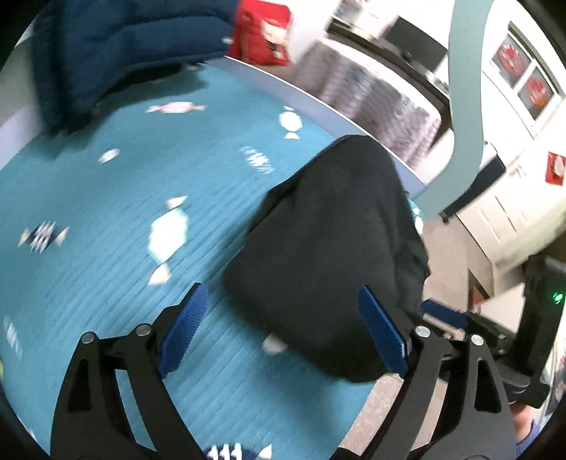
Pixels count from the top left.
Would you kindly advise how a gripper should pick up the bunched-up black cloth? Pinch a raised fold and lift slowly.
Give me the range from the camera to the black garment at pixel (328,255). Somewhere near 229 mm.
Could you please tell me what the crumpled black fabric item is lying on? The crumpled black fabric item is lying on a teal patterned bedspread.
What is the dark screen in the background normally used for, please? It is normally used for displaying pictures or video.
